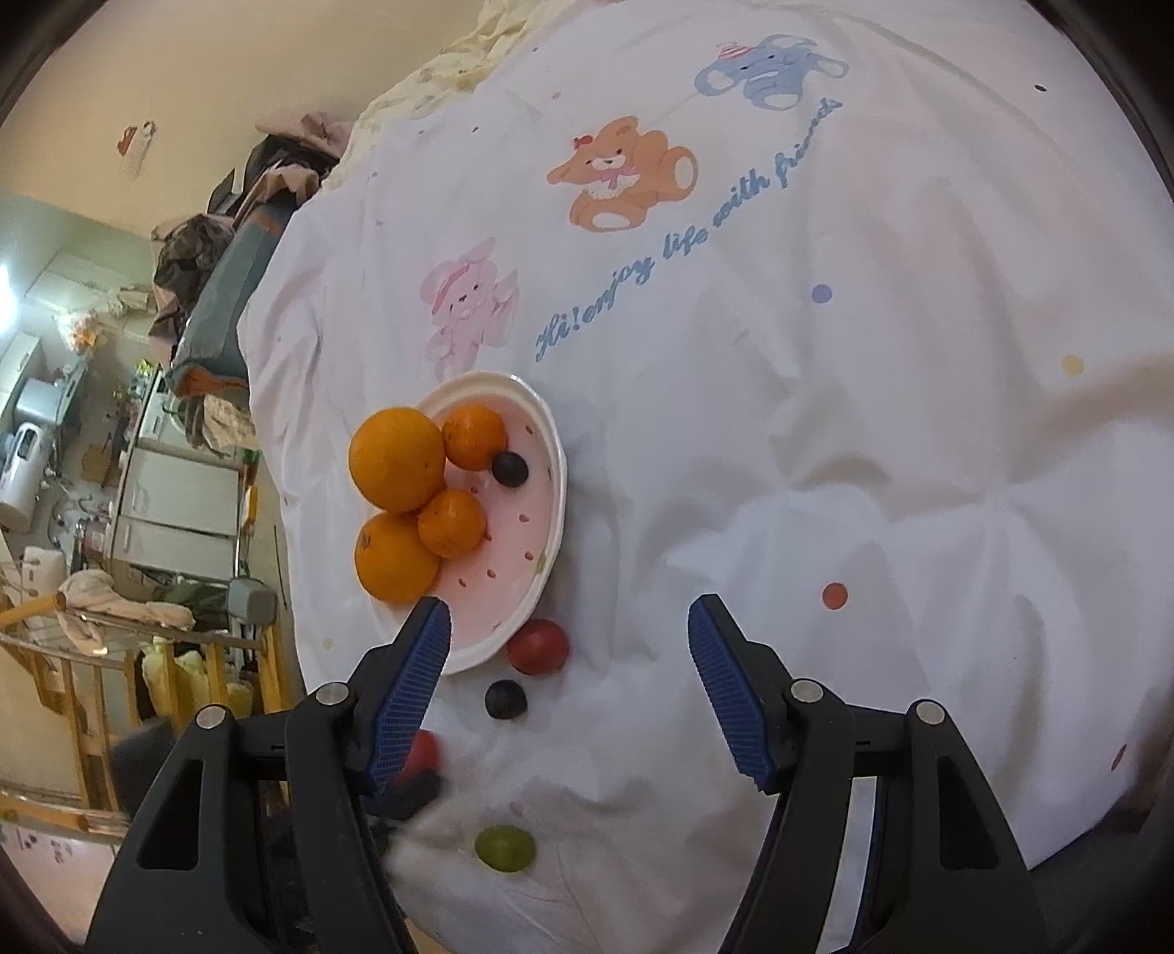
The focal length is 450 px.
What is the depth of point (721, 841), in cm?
13.8
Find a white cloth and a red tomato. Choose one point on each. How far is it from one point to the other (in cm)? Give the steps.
White cloth: pixel (947, 439), depth ≈ 13.6 cm
Red tomato: pixel (540, 647), depth ≈ 22.3 cm
Offset in the image plane ≈ 19.7 cm
Depth offset = 22.3 − 13.6 = 8.7 cm
Straight-line distance = √(offset in the image plane² + depth offset²) = √(19.7² + 8.7²) = 21.5 cm
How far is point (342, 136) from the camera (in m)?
0.90
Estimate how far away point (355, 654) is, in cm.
31.7
